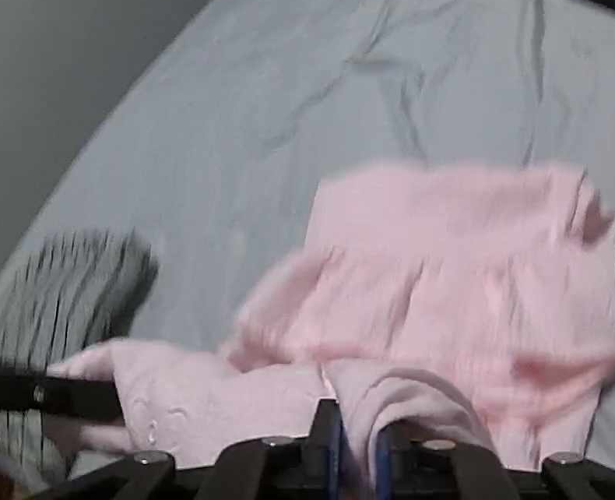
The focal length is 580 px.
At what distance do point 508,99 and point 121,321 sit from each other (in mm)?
446

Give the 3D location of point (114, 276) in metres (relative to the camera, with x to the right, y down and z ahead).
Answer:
(-0.197, 0.025, 0.570)

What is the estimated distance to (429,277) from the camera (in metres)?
0.371

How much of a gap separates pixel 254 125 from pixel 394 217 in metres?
0.346

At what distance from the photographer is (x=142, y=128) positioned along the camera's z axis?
91.1cm

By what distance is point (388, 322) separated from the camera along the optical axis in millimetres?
361

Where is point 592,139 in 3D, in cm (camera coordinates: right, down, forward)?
(22.6, -9.1, 42.0)

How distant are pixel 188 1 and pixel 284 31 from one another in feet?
4.773

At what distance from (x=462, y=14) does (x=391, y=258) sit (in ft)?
1.334

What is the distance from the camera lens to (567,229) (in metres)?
0.343

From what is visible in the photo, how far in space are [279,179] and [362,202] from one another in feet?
0.591

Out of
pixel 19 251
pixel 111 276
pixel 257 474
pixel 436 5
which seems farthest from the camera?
pixel 19 251

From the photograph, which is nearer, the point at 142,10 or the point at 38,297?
the point at 38,297

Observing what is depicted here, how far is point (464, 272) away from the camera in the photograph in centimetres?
36.0

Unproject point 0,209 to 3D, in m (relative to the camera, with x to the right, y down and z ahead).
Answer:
(-0.950, -0.133, 1.611)

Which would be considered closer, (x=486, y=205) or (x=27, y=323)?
(x=486, y=205)

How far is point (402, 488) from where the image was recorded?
3.49 inches

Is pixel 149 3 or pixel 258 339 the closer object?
pixel 258 339

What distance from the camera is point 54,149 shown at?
1740 mm

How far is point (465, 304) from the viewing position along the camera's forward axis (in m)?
0.345

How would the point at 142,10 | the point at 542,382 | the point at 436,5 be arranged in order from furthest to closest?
the point at 142,10 > the point at 436,5 > the point at 542,382

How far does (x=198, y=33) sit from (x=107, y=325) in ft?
2.435

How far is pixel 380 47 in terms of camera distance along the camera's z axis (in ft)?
2.236
